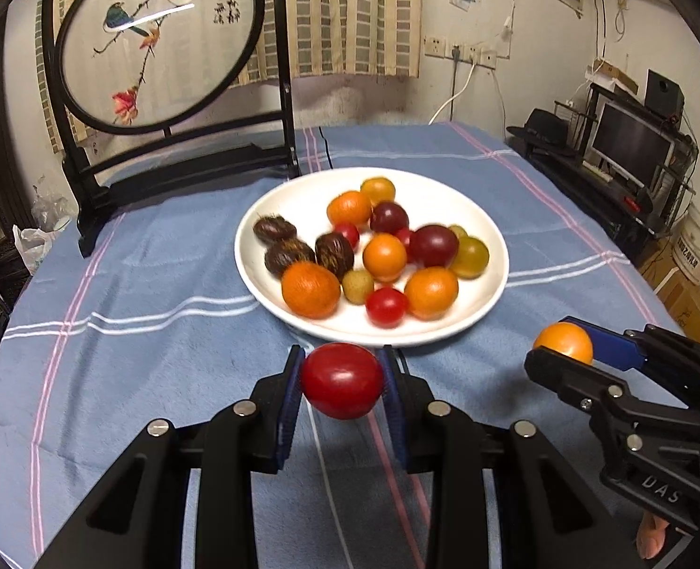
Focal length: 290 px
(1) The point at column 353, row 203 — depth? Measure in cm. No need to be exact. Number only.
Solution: 27
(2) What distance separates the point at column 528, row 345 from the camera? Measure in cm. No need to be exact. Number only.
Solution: 21
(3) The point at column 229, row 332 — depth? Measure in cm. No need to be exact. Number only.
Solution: 22
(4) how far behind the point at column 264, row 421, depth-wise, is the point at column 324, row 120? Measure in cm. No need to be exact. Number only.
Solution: 89
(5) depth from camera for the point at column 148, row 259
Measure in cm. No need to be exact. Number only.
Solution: 28
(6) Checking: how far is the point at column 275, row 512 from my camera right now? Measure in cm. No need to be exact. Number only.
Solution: 13
